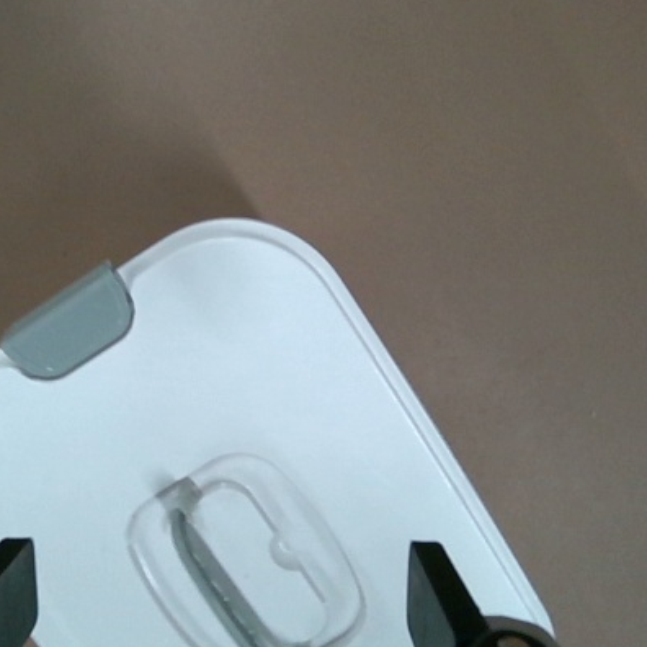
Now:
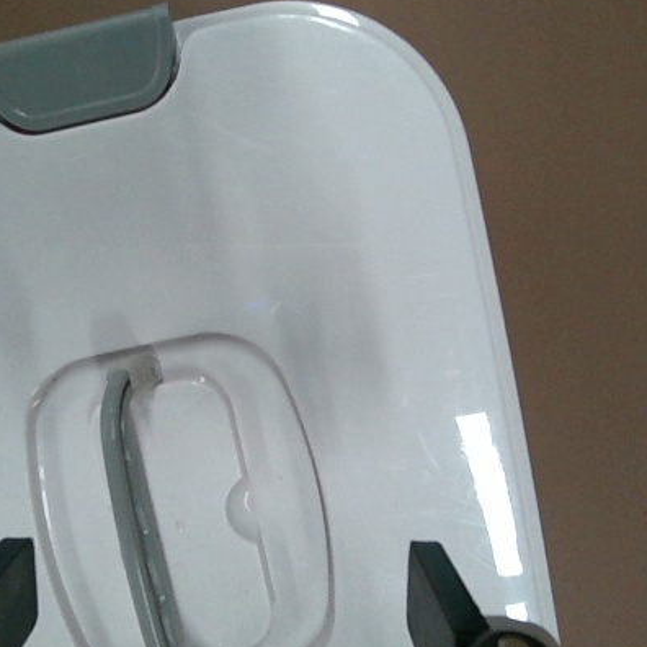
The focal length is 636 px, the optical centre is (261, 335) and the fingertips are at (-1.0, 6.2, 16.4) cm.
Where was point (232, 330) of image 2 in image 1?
[233, 450]
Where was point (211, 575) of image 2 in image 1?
[278, 599]
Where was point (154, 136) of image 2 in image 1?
[136, 350]
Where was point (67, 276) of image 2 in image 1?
[117, 455]
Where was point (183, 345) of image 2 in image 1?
[206, 468]
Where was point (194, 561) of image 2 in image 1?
[264, 595]
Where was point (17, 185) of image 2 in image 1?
[63, 412]
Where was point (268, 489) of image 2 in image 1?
[294, 534]
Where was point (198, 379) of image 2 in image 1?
[222, 487]
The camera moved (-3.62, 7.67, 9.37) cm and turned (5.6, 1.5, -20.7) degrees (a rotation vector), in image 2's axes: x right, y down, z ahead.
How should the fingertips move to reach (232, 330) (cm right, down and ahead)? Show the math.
Same point in image 1: (233, 450)
Lens distortion: small
Corrected for the turn = (233, 450) rotated by (-5.6, -1.5, 20.7) degrees = (165, 494)
Disparity in y = 494 - 330 = 164 px
Pixels from centre = 494 - 335 = 159 px
Depth = (focal length * move down - pixels from centre * move ahead) / disparity = (636 * 7.67 - 159 * 9.37) / 164 = (4878.12 - 1489.83) / 164 = 3388.29 / 164 = 20.7 cm
Right of the camera = (x - centre x) * depth / focal length = (232 - 261) * 20.7 / 636 = -0.9 cm
Down from the camera = (y - centre y) * depth / focal length = (330 - 335) * 20.7 / 636 = -0.2 cm
Offset = (right, down, depth) - fingertips = (-0.9, -0.2, 20.7) - (-1.0, 6.2, 16.4) = (0.1, -6.4, 4.3) cm
Is that point where the fingertips would close? no
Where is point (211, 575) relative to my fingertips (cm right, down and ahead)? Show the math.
Same point in image 1: (278, 599)
Lens distortion: small
Corrected for the turn = (278, 599) rotated by (-5.6, -1.5, 20.7) degrees = (152, 660)
Disparity in y = 660 - 575 = 85 px
Pixels from centre = 660 - 335 = 325 px
Depth = (focal length * move down - pixels from centre * move ahead) / disparity = (636 * 7.67 - 325 * 9.37) / 85 = (4878.12 - 3045.25) / 85 = 1832.87 / 85 = 21.6 cm
Right of the camera = (x - centre x) * depth / focal length = (211 - 261) * 21.6 / 636 = -1.7 cm
Down from the camera = (y - centre y) * depth / focal length = (575 - 335) * 21.6 / 636 = 8.2 cm
Offset = (right, down, depth) - fingertips = (-1.7, 8.2, 21.6) - (-1.0, 6.2, 16.4) = (-0.7, 2.0, 5.2) cm
Is that point where the fingertips would close? no
